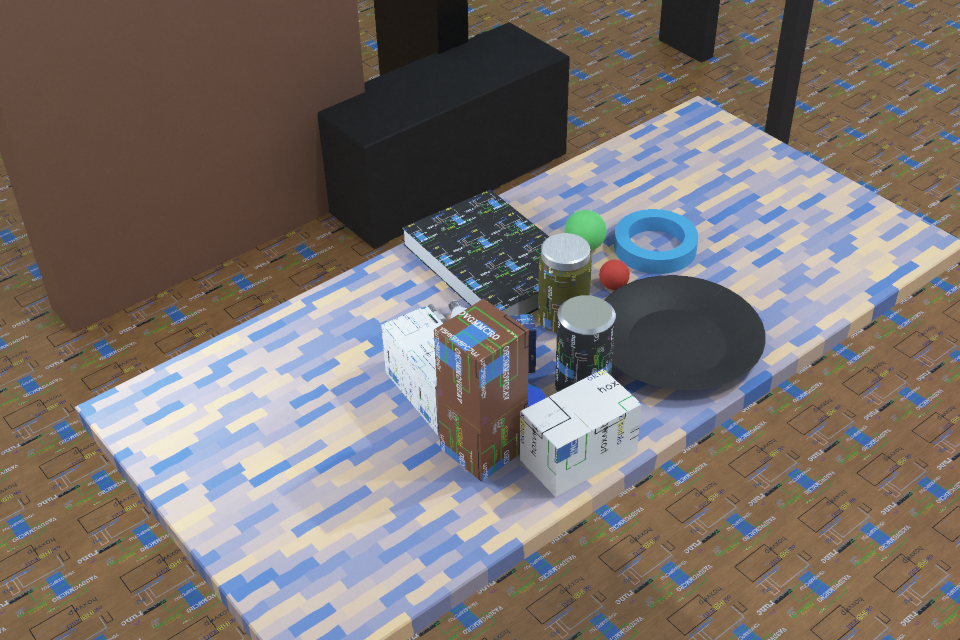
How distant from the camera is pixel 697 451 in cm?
265.4

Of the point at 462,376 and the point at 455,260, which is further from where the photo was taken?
the point at 455,260

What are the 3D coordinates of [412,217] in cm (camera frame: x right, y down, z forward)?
(-17.6, -26.8, 322.0)

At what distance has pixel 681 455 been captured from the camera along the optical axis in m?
2.646

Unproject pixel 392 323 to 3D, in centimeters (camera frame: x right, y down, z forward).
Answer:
(-10.3, 0.4, 145.6)

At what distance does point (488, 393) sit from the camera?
1.295 m

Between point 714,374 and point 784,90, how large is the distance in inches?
81.12

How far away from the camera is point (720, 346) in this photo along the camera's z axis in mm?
1529

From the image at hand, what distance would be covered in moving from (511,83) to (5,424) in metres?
1.488

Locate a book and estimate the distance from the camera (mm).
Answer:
(482, 252), 1635 mm

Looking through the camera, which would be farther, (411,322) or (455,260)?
(455,260)

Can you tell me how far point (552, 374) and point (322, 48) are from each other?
1.734 metres

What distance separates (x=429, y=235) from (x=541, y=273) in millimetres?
220

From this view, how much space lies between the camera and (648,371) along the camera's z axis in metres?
1.492

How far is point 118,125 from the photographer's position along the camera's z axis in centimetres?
274.8

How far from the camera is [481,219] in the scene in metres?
1.689

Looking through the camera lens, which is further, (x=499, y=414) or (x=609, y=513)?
(x=609, y=513)

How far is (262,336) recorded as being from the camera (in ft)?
5.127

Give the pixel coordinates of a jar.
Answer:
[562, 275]
